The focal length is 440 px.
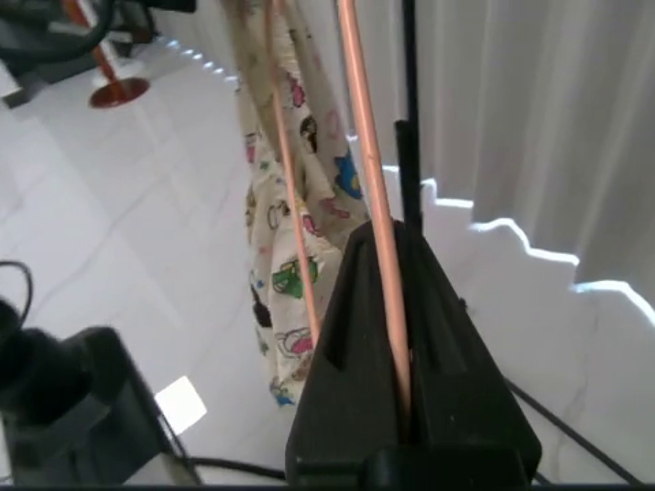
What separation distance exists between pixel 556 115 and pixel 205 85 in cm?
215.7

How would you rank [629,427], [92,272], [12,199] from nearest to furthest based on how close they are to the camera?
[629,427] → [92,272] → [12,199]

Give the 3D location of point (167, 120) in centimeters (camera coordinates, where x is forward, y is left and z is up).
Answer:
(251.8, 89.9, 70.2)

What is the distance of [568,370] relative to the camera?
1.169 meters

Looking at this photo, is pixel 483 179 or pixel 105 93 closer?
pixel 483 179

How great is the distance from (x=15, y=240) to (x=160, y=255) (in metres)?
0.792

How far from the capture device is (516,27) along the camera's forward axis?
111.7cm

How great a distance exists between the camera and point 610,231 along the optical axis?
1.210 meters

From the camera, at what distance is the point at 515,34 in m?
1.132

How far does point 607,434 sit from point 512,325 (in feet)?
1.191

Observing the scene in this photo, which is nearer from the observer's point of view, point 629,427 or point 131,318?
point 629,427

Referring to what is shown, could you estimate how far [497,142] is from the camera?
1374 millimetres

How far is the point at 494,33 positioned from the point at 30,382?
1.260m

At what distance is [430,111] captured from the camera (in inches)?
61.12

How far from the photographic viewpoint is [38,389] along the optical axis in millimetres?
458

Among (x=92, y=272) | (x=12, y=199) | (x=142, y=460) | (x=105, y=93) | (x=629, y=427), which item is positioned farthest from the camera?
(x=105, y=93)

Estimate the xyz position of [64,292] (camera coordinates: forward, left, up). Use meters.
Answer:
(1.731, 1.009, -0.182)

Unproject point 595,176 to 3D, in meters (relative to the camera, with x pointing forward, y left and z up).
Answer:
(1.175, -0.736, 0.189)

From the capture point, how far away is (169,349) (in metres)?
1.451

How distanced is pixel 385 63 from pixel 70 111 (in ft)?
7.450

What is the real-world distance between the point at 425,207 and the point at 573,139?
62.4 centimetres

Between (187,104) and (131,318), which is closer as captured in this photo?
(131,318)

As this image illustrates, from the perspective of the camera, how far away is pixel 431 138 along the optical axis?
162.3 centimetres
